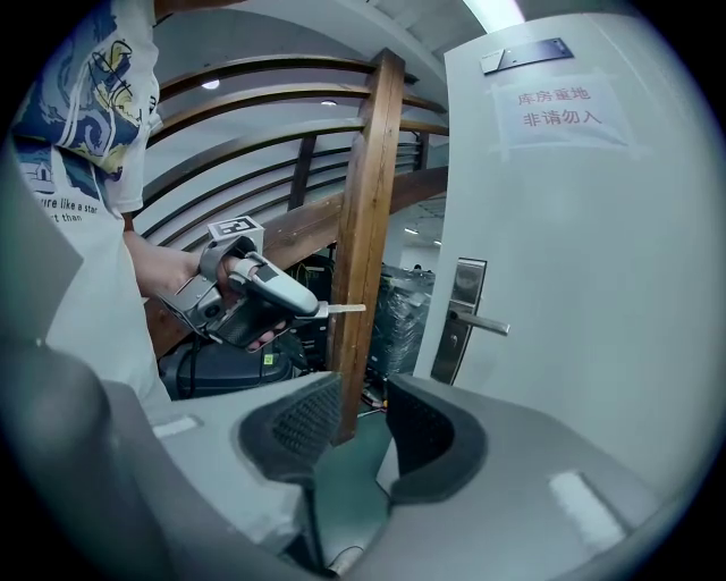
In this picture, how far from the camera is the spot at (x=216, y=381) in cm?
Roughly 40.8 centimeters.
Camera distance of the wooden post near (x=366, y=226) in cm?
Roughly 62.6 centimeters from the viewpoint.
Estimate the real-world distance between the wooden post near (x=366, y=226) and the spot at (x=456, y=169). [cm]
~35.7 centimeters
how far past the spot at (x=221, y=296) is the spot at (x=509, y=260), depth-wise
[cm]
About 13.0 centimeters.
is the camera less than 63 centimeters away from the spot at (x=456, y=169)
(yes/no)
yes
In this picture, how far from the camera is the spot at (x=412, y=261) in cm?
270.3 centimeters.
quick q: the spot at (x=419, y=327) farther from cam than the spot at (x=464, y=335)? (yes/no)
yes
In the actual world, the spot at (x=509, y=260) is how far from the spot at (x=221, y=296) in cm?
Somewhere around 47.6 centimeters.
